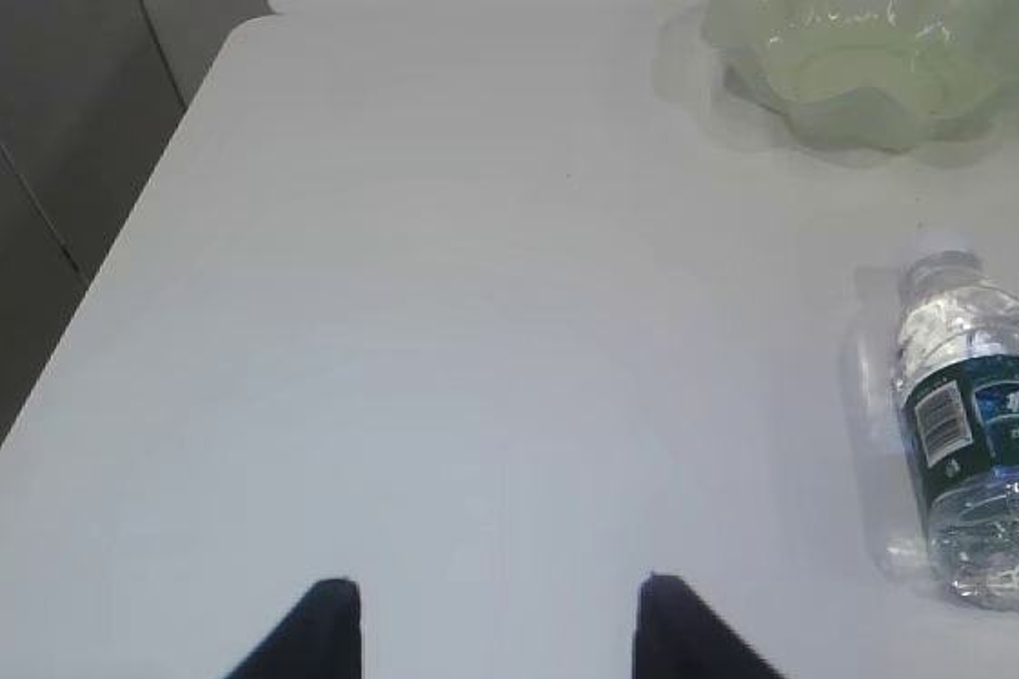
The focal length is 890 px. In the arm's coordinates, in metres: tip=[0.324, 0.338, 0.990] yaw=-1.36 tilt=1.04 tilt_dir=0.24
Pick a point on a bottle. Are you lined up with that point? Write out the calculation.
Bottle: pixel (974, 445)
Where the gripper would land if it went straight down: below the picture
Error right in the picture: about 0.173 m
Error up in the picture: about 0.150 m
Picture right, in the arm's axes = (cos(yaw), sin(yaw)) = (cos(-1.36), sin(-1.36)) = (0.209, -0.978)
Picture up, in the arm's axes = (-sin(yaw), cos(yaw)) = (0.978, 0.209)
Move = error right * picture right + error up * picture up = 0.173 * (0.209, -0.978) + 0.150 * (0.978, 0.209) = (0.183, -0.138) m
Target = tip + move = (0.324, 0.338) + (0.183, -0.138) = (0.507, 0.200) m
Distance to move = sqrt(0.183^2 + (-0.138)^2) = 0.229 m
Lined up (within 0.02 m)? 0.229 >= 0.02, so no
